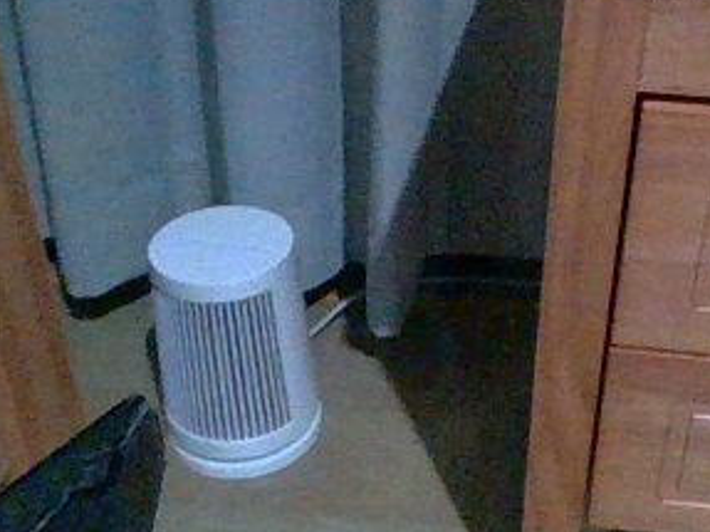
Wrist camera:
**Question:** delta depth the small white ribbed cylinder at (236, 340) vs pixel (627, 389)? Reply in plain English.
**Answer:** Estimated 25.3 cm.

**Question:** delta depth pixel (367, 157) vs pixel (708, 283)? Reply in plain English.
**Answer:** Estimated 38.7 cm.

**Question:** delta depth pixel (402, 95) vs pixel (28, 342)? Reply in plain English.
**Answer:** Estimated 30.3 cm.

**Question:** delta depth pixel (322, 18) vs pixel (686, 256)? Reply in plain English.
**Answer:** Estimated 32.7 cm.

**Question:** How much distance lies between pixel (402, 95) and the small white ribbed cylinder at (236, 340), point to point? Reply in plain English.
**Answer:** Somewhere around 23.0 cm.

